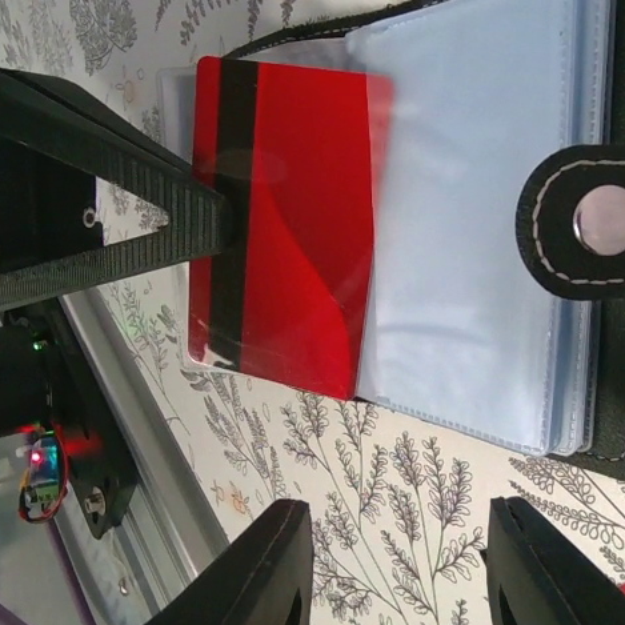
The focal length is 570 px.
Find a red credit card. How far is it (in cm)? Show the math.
Pixel: (289, 255)
Endpoints: (262, 377), (296, 66)
Size in the image = sqrt((296 - 262)^2 + (377 - 66)^2) = 313 px
Actual size: about 8.3 cm
Depth = focal length * actual size / size in the image = 570 * 8.3 / 313 = 15.1 cm
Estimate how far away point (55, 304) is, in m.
0.34
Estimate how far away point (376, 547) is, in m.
0.18
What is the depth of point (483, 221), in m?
0.12
